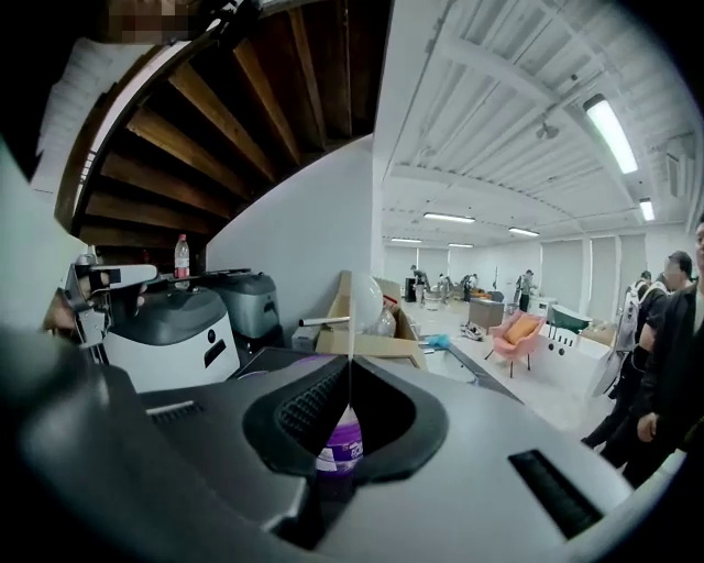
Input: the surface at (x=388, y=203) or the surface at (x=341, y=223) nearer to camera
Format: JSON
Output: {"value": "surface at (x=341, y=223)"}
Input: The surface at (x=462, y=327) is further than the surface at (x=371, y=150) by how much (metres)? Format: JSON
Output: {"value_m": 2.05}
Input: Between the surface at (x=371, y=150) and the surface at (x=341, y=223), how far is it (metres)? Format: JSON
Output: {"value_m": 0.81}
